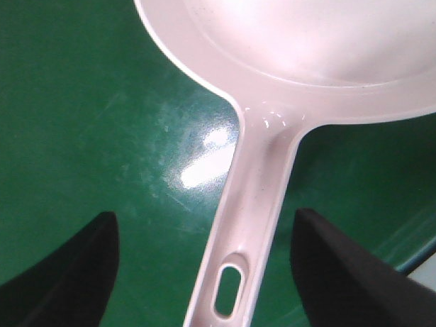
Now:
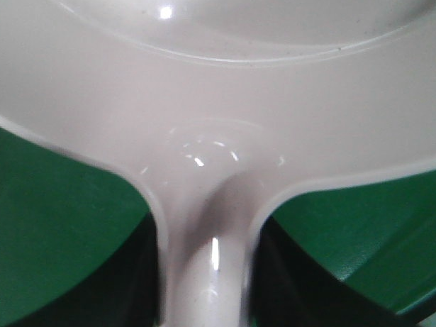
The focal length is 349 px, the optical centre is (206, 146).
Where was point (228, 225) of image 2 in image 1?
on the gripper
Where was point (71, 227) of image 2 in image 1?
[143, 144]
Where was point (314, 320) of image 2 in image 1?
on the gripper
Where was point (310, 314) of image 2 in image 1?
on the gripper
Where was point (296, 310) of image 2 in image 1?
on the gripper
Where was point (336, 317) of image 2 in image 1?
on the gripper
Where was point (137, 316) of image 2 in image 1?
on the gripper
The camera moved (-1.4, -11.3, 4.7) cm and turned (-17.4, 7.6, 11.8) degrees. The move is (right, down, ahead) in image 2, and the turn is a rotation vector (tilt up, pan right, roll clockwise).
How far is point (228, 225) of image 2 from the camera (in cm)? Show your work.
In image 1: it moves with the camera, so can't triangulate
Depth: about 10.9 cm
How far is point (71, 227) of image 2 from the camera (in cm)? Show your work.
In image 1: (143, 144)
Lens distortion: small
Corrected for the turn = (143, 144) rotated by (17.4, -7.6, -11.8) degrees = (79, 53)
Shift in y = 53 - 227 = -174 px
Pixels from centre = 53 - 146 = -93 px
Depth = (focal length * move down - pixels from centre * move ahead) / shift = (349 * (-11.3) - (-93) * 4.7) / (-174) = (-3943.7 - (-437.1)) / (-174) = -3506.6 / (-174) = 20.2 cm
